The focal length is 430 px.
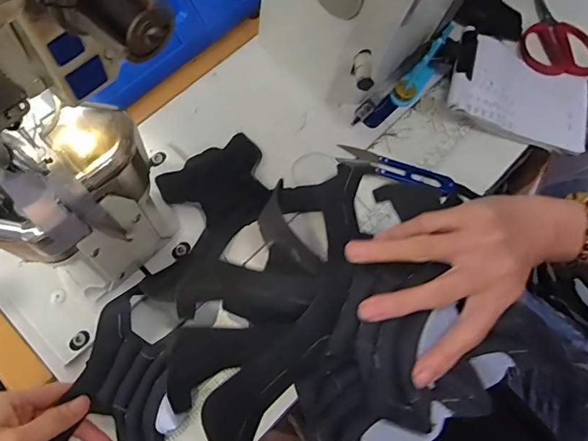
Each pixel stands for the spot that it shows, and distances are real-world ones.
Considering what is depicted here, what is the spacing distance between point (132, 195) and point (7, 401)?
174mm

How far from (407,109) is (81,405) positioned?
425 mm

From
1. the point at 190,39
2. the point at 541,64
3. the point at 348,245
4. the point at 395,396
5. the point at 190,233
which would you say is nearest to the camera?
the point at 395,396

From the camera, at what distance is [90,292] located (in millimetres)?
360

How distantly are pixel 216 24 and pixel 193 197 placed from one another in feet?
0.680

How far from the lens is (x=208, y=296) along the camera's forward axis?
286mm

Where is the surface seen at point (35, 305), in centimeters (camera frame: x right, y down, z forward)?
(-22.7, 7.4, 36.2)

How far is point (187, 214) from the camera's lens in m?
0.403

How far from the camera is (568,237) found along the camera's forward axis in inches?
12.48

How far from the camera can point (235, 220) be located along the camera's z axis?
40.2cm

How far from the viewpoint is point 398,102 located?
491mm

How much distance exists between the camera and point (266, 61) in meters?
0.475

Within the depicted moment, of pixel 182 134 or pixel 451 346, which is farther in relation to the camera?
pixel 182 134

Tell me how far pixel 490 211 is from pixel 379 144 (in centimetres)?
20.4

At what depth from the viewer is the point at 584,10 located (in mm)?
552

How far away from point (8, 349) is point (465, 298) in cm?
37.1

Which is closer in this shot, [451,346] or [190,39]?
[451,346]

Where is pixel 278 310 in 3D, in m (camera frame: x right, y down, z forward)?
(-0.011, 0.061, 0.293)

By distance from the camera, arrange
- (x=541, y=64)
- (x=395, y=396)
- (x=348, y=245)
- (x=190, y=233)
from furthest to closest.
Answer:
(x=541, y=64), (x=190, y=233), (x=348, y=245), (x=395, y=396)

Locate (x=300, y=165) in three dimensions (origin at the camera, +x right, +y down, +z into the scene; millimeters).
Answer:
(6, -56, 445)

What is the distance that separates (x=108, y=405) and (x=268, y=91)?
337mm

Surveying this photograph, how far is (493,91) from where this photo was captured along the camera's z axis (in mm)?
486

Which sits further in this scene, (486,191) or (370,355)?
(486,191)
